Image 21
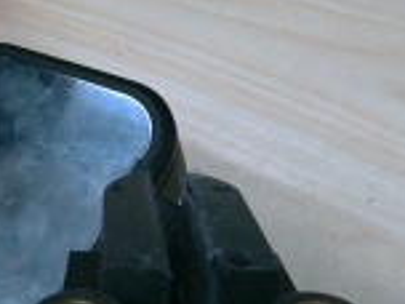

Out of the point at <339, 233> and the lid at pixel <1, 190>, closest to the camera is the lid at pixel <1, 190>.
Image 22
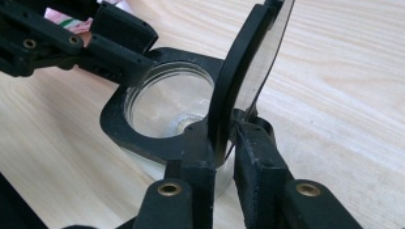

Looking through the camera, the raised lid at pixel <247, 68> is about 0.09m away.
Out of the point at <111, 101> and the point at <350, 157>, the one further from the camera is the point at <350, 157>.
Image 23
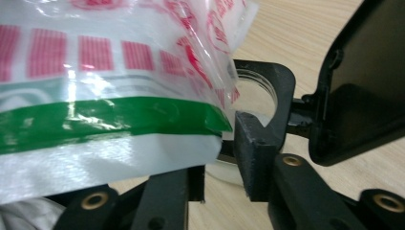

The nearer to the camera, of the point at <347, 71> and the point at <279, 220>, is the point at <279, 220>.
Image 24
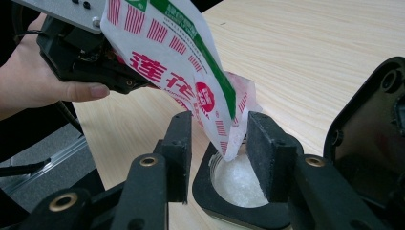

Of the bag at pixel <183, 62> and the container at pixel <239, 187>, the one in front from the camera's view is the bag.
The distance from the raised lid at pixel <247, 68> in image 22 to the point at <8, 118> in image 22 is 0.32m.
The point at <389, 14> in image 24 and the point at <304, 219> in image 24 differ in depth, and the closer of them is the point at <304, 219> in image 24.
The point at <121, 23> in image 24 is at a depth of 0.12m.
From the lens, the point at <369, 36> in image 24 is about 0.33m away.
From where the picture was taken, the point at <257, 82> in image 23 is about 0.15m away.
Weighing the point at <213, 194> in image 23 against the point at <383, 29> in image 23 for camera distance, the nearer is the point at <383, 29> in image 23.
